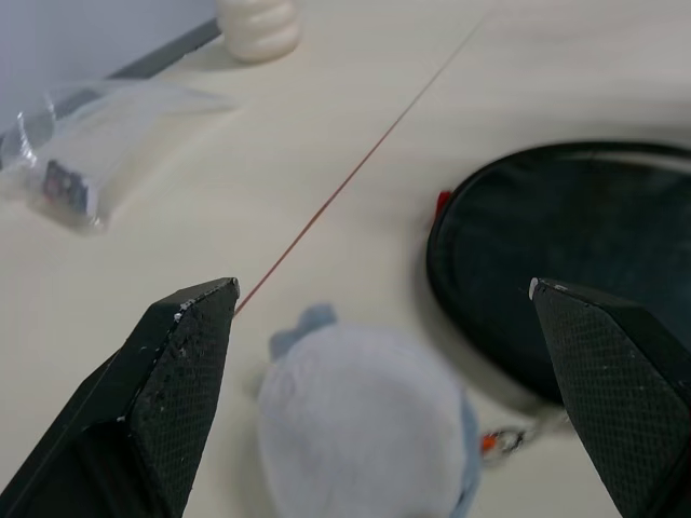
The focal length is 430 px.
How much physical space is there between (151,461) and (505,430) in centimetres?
14.8

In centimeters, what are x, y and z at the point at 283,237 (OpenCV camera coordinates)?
(-3.9, -1.6, 28.0)

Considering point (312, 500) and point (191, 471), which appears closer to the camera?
point (191, 471)

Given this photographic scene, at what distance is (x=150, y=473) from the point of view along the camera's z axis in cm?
6.1

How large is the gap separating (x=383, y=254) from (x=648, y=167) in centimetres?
17.1

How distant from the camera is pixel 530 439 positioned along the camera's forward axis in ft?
0.53

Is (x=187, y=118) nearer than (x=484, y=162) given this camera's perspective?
No

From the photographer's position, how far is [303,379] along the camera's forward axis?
147 mm

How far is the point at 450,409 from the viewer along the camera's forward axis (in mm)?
131

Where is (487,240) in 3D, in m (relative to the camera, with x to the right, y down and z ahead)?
(0.080, -0.012, 0.238)

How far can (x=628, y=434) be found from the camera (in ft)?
0.22

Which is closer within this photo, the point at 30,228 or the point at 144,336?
the point at 144,336

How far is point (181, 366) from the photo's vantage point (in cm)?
7.0

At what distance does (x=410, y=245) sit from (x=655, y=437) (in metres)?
0.20

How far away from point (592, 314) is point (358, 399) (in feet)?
0.27

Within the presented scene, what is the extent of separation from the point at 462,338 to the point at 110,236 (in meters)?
0.27

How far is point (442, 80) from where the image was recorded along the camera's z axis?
399 millimetres

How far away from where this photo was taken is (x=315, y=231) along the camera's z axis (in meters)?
0.28

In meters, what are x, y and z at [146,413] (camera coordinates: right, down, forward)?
(-0.028, 0.022, 0.060)

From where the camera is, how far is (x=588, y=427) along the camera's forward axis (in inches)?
3.09

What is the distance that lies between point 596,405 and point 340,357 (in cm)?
8.5

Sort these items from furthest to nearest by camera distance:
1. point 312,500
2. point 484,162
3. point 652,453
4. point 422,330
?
point 484,162
point 422,330
point 312,500
point 652,453

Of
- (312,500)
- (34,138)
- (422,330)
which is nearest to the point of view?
(312,500)
